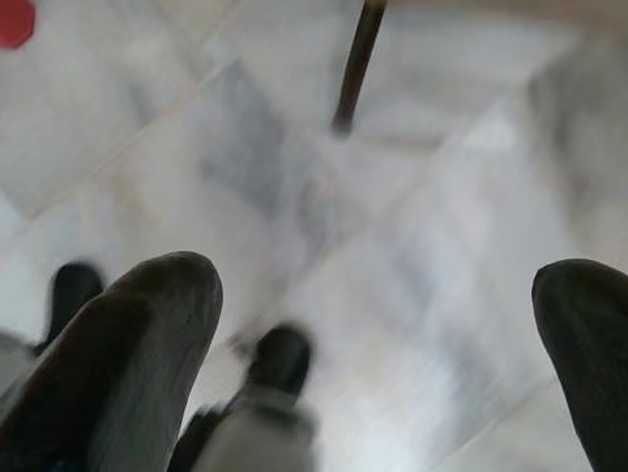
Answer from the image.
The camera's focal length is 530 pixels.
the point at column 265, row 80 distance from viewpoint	0.637 m
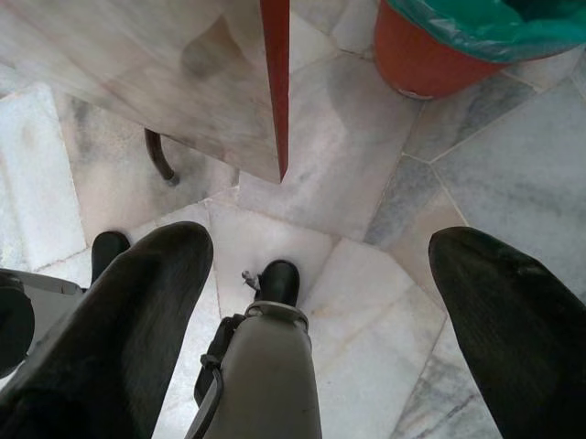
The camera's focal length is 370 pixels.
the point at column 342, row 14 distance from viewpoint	0.614 m
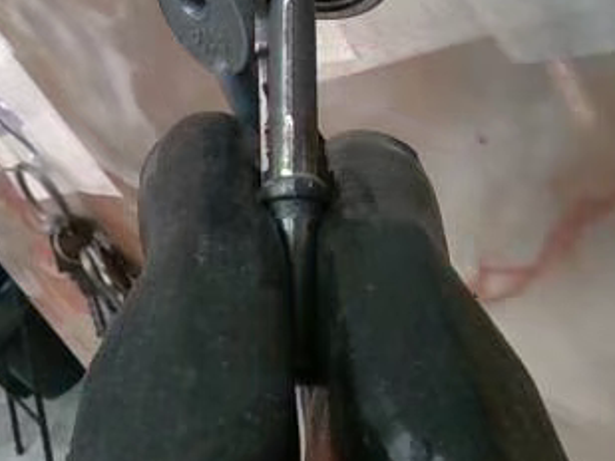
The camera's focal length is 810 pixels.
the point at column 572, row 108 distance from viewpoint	0.147 m
